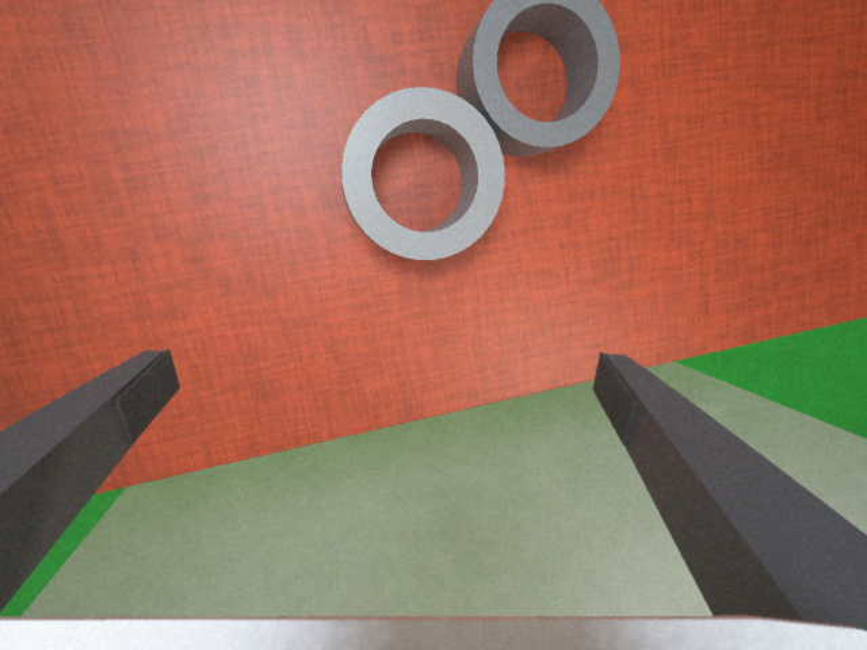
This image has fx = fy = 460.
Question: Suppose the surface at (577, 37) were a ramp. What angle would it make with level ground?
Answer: 90°

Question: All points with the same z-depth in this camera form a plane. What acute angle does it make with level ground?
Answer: 16°

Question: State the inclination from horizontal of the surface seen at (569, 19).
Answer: 90°

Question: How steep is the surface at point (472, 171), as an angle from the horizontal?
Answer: 89°

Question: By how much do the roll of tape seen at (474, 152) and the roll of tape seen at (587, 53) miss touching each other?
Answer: 0.004 metres

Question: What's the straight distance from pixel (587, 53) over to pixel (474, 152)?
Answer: 0.115 metres

